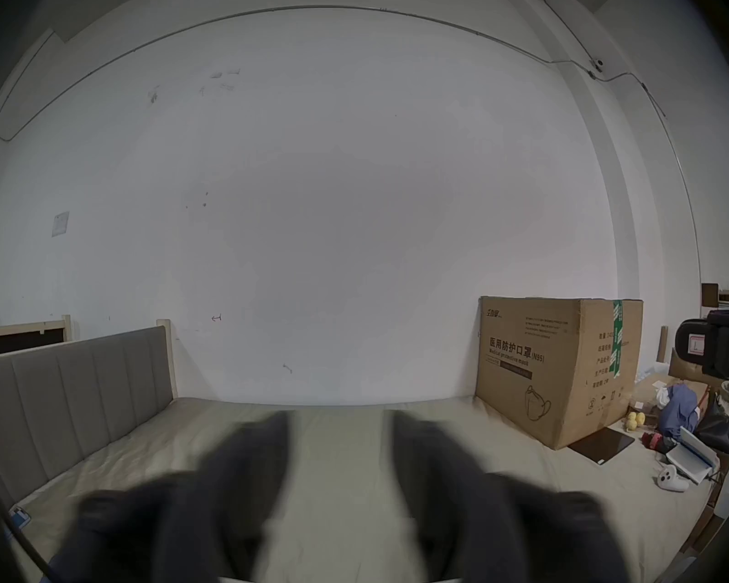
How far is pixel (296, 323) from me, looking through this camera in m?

1.10 m.

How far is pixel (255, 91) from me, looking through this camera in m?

1.08 m.

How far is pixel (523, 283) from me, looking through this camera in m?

1.25 m.

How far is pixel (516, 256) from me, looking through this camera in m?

1.24 m.

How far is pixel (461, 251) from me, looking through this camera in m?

1.20 m.

